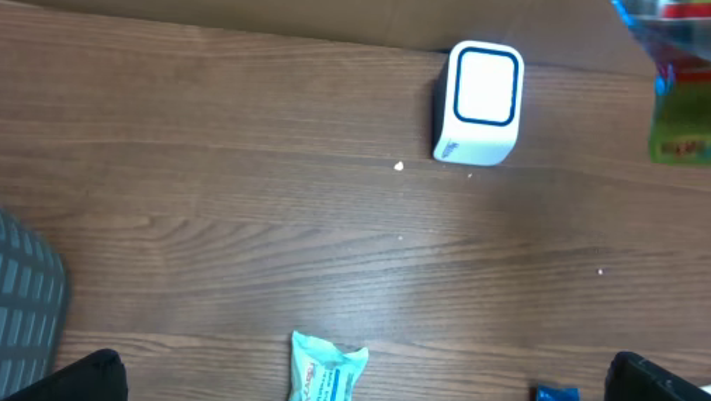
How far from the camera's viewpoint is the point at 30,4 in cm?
55.7

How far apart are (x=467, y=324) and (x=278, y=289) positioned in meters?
0.212

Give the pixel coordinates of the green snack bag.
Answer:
[703, 58]

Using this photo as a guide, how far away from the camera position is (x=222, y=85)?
1.828 ft

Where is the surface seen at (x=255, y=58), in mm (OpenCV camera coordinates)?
(-125, -177, 576)

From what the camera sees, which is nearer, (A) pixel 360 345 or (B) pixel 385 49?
(A) pixel 360 345

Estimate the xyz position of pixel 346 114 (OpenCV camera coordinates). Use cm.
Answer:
(-1.1, -10.5, 56.8)

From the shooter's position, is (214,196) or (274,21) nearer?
(214,196)

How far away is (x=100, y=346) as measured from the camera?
44.7 centimetres

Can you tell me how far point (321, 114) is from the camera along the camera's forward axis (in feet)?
1.847

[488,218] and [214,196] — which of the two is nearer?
[214,196]

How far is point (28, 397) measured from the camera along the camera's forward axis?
71 millimetres

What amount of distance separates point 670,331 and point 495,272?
0.228 metres

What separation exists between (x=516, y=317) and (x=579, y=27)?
36.4 cm

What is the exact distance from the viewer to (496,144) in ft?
1.707

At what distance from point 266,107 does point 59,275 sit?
280mm

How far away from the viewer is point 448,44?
1.985 ft

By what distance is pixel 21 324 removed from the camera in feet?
1.133
